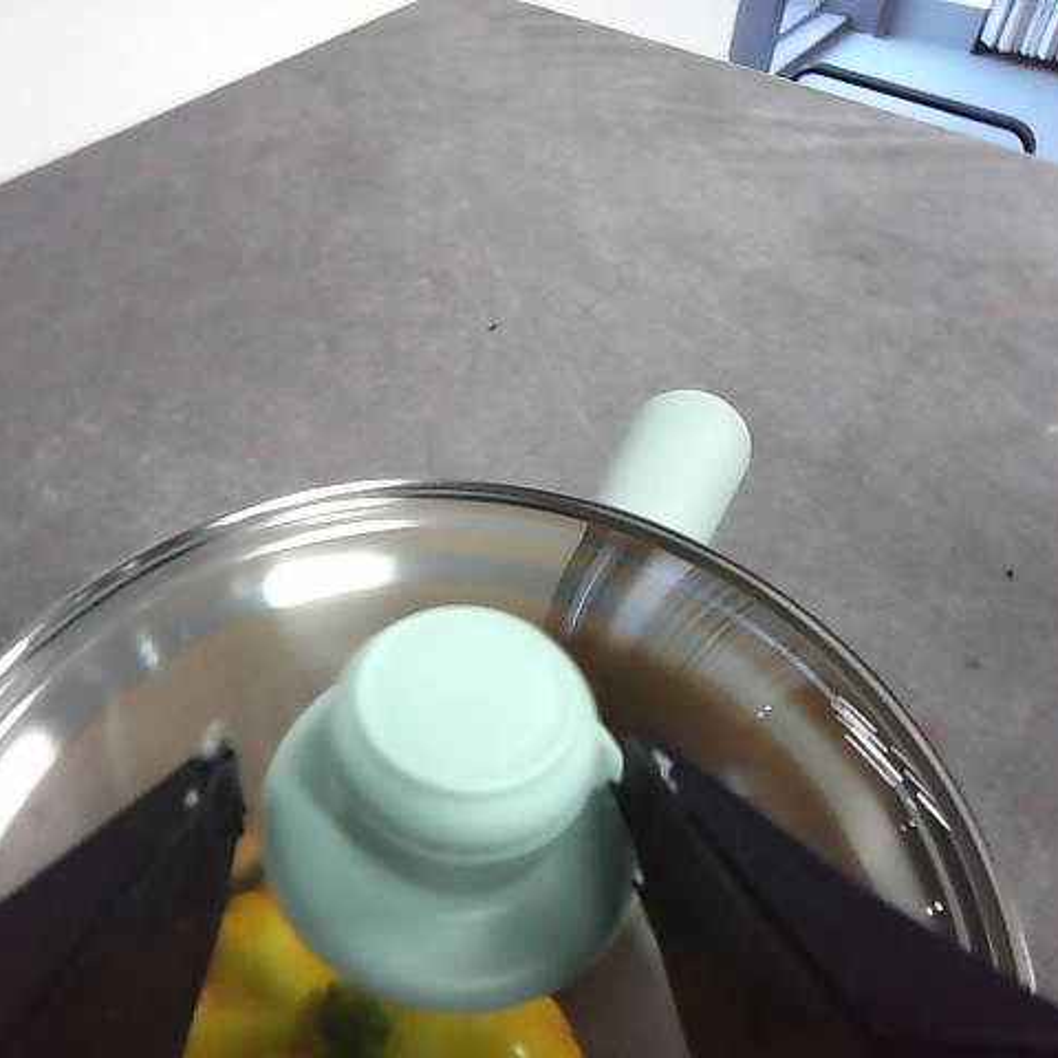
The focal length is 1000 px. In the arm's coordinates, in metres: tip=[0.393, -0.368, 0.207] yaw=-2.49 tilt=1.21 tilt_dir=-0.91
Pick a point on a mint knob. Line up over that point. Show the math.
Mint knob: at (452, 772)
Spot straight below the gripper: (443, 770)
Gap right in the picture ≈ 0.001 m
Gap up in the picture ≈ -0.010 m
Picture right, in the arm's axes = (cos(yaw), sin(yaw)) = (cos(-2.49), sin(-2.49)) = (-0.795, -0.606)
Picture up, in the arm's axes = (-sin(yaw), cos(yaw)) = (0.606, -0.795)
Move = gap right × picture right + gap up × picture up = 0.001 × (-0.795, -0.606) + (-0.010) × (0.606, -0.795) = (-0.007, 0.007) m
Target = tip + move = (0.393, -0.368) + (-0.007, 0.007) = (0.386, -0.361) m
Distance to move = √((-0.007)² + 0.007²) = 0.010 m
Lined up before the move (within 0.02 m)? 0.010 < 0.02, so yes
